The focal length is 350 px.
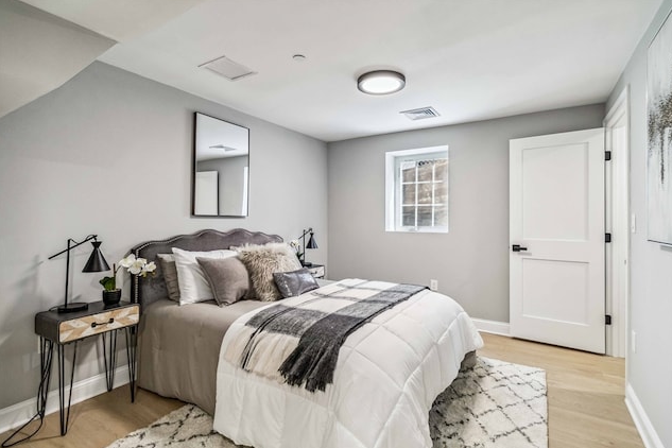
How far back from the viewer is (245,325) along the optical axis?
83.8 inches

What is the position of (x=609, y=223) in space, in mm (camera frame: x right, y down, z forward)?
(2617, -5, 3328)

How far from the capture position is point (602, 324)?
3345 mm

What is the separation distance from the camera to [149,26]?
1.64 m

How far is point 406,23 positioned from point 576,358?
329 cm

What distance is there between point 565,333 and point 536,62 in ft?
8.60

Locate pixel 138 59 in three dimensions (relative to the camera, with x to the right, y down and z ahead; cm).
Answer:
(-145, -120, 256)

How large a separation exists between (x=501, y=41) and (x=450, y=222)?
2.32 m

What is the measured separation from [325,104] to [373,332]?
7.91ft

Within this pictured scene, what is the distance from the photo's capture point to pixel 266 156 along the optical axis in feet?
13.5

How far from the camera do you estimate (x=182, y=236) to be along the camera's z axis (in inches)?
123

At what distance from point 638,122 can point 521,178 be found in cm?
154

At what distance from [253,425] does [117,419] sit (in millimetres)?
1045

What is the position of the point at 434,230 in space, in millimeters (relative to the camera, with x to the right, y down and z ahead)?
(1272, 89, 4490)

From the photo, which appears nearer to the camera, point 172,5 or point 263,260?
point 172,5

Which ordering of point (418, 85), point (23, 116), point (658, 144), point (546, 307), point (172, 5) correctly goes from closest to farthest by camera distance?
1. point (172, 5)
2. point (658, 144)
3. point (23, 116)
4. point (418, 85)
5. point (546, 307)

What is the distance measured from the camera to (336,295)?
267 cm

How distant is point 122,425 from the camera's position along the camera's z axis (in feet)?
7.14

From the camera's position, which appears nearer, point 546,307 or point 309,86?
point 309,86

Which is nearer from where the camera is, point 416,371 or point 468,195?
point 416,371

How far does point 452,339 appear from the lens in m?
2.38

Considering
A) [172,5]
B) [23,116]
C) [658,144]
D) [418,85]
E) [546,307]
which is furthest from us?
[546,307]

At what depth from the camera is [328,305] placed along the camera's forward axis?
2.38m
